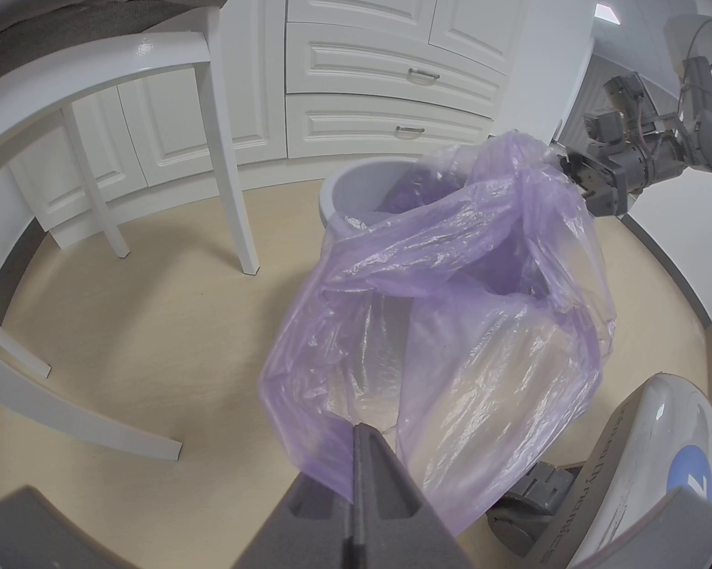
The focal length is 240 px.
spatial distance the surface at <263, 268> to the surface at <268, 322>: 13.1 centimeters.
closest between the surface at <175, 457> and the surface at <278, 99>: The surface at <175, 457>.
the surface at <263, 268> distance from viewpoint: 45.1 centimeters.
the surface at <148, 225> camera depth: 52.0 centimeters.
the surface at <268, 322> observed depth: 37.1 centimeters.
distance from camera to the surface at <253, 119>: 51.7 centimeters.
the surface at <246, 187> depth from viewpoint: 65.6 centimeters.
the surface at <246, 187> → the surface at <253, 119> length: 20.5 centimeters.
